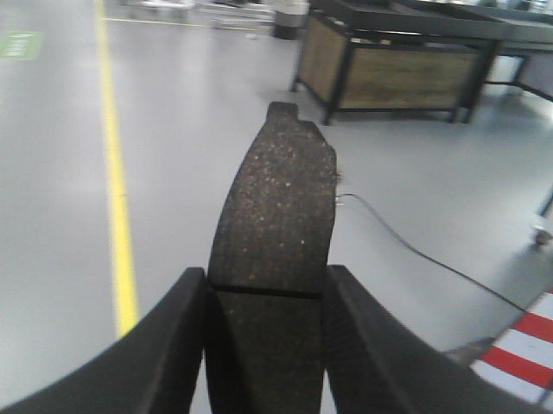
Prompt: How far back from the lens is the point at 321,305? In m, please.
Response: 0.126 m.

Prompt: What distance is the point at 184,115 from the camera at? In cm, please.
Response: 265.6 cm.

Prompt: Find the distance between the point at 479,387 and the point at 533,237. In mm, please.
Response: 2275 mm.

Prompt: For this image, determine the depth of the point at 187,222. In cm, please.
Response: 175.7 cm.

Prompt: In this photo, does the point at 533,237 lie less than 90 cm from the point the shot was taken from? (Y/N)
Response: N.

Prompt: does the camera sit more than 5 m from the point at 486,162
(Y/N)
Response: N.

